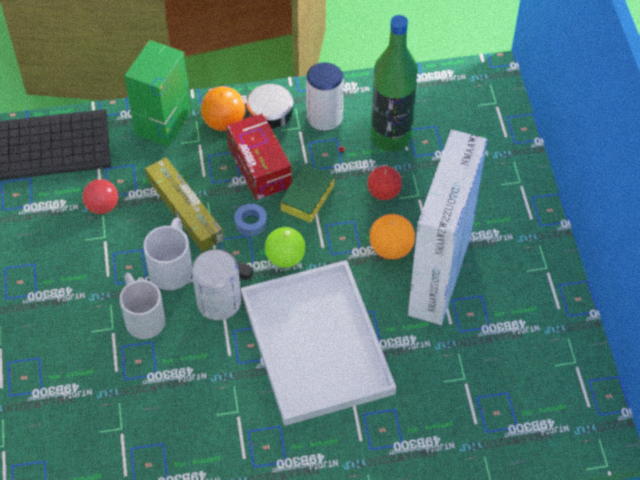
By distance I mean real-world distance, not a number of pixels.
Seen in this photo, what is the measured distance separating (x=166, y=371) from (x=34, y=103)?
1.51 meters

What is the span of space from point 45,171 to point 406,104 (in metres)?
0.66

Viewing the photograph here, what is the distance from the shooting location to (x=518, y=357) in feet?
7.15

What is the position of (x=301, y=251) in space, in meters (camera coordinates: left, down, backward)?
(0.031, 0.019, -2.243)

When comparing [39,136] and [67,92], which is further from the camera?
[67,92]

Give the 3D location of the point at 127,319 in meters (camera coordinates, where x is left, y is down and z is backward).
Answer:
(0.314, 0.130, -2.162)

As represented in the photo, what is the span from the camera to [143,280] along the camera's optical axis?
2170 millimetres

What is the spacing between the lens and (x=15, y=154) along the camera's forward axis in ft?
7.84

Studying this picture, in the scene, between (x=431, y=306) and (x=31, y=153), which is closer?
(x=431, y=306)

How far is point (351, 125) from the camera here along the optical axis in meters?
2.45

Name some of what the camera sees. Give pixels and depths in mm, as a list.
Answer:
- box (446, 226): 1992 mm

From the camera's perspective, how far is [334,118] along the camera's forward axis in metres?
2.42

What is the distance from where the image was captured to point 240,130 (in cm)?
236.0

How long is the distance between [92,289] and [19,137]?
356mm

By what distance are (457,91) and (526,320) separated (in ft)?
1.66

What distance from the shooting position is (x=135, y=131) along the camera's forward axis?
7.967 ft

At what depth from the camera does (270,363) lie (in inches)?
85.38

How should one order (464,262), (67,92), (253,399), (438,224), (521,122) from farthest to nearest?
1. (67,92)
2. (521,122)
3. (464,262)
4. (253,399)
5. (438,224)
